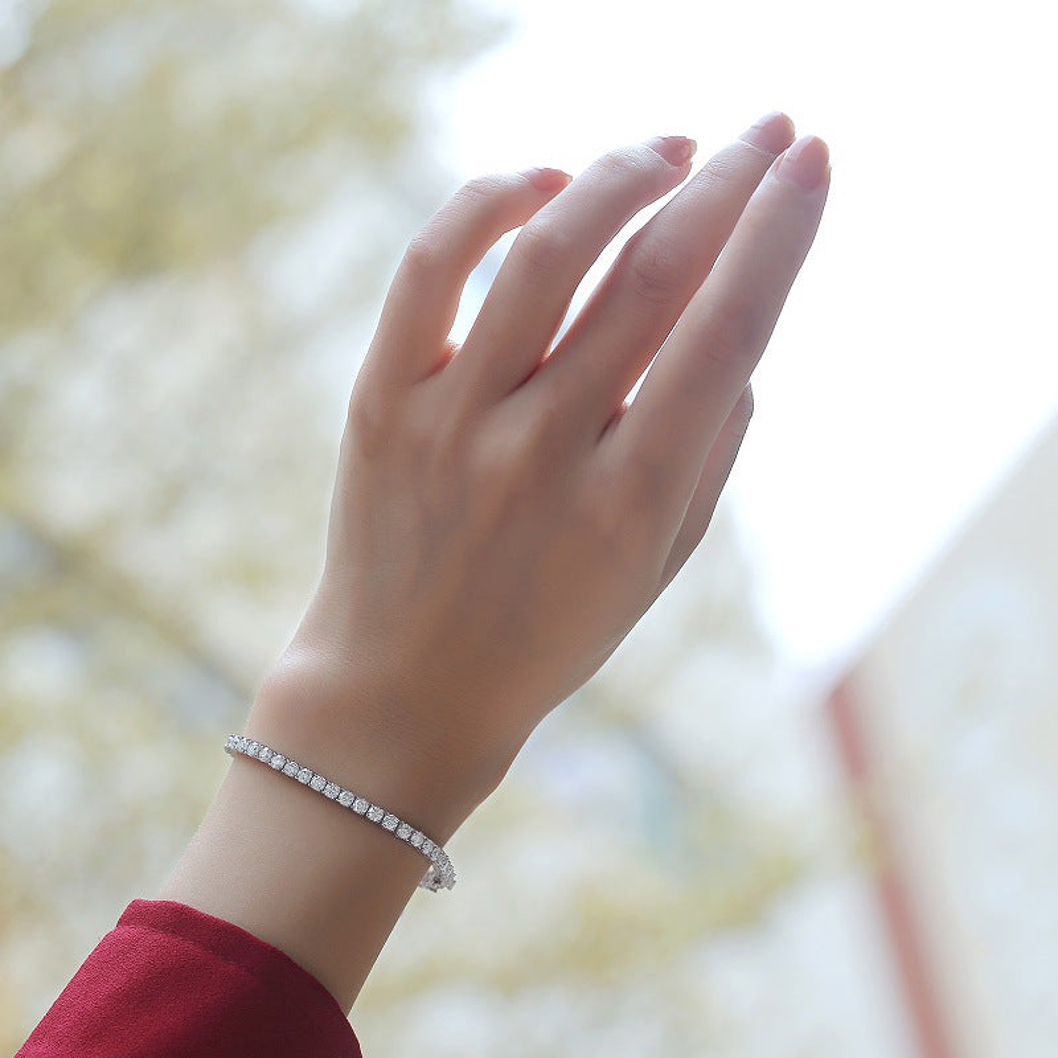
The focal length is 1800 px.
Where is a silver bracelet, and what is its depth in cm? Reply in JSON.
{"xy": [356, 804], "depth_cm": 40.4}
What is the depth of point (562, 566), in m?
0.418
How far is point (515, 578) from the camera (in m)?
0.418
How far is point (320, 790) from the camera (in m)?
0.407
